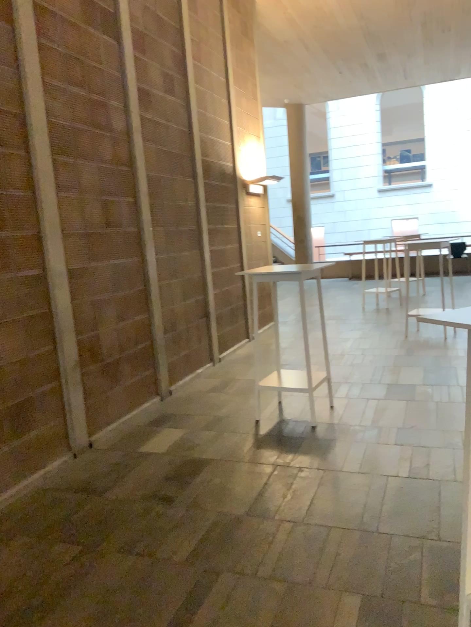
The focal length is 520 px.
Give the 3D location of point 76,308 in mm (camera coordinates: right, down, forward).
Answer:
(-1145, -22, 3740)

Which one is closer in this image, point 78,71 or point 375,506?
point 375,506

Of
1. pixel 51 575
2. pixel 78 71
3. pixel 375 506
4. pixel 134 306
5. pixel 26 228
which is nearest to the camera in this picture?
pixel 51 575

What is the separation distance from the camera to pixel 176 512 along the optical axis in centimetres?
282

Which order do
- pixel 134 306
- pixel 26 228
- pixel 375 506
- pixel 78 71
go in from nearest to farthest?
pixel 375 506 → pixel 26 228 → pixel 78 71 → pixel 134 306

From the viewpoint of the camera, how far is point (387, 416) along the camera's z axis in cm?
396

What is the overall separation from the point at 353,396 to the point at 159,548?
2.38m

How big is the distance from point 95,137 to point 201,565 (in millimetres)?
3144

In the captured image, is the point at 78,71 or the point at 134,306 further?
the point at 134,306

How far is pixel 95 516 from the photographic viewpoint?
2846 millimetres

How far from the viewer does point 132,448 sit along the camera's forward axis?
147 inches

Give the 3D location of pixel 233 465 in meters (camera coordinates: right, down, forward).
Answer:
(-0.02, 0.98, 3.33)

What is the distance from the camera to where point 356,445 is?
3.49 m

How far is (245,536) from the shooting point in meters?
2.55

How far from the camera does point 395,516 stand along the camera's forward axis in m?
2.62

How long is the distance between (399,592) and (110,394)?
268cm

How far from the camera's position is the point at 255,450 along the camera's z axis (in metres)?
3.53

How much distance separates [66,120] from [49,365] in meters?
1.72

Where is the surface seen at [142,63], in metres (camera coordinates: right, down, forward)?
(-0.86, -2.28, 4.80)

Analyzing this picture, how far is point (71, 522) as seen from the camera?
281 centimetres

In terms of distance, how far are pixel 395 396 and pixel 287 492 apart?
5.87 ft

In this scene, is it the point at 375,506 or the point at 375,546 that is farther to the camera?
the point at 375,506

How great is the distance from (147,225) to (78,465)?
7.18ft
